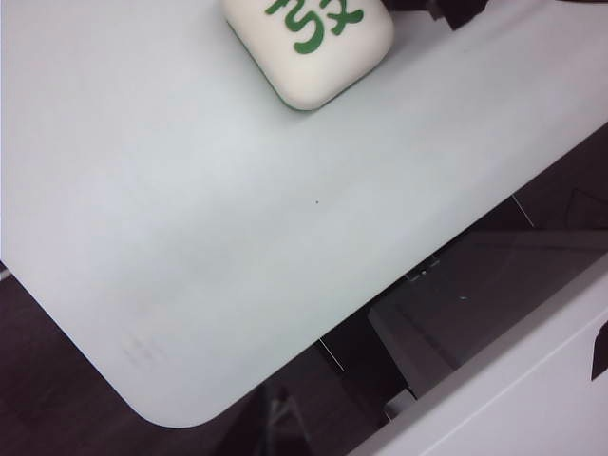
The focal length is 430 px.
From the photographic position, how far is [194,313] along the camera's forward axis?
0.339 meters

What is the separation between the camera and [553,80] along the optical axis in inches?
13.93

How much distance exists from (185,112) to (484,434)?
30.9cm

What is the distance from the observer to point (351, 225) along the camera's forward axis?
346 mm

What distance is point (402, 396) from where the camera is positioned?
897 mm

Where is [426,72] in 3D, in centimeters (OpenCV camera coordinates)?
(9.0, -12.4, 34.2)

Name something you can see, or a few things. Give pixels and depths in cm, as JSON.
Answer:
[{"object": "mahjong", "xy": [309, 43], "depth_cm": 27.6}]

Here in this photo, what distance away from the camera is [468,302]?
2.026ft

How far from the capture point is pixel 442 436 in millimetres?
285

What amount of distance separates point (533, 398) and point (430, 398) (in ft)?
0.219

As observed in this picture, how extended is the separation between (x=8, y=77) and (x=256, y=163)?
0.611 feet

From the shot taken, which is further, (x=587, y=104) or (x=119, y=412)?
(x=119, y=412)

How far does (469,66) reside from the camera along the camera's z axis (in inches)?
13.61

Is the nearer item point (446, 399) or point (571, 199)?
point (446, 399)

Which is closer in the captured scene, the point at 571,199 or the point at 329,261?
the point at 329,261

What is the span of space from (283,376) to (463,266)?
0.502 meters

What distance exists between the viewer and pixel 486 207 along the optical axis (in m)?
0.358

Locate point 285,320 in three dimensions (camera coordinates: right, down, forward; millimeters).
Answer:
(-21, 74, 347)
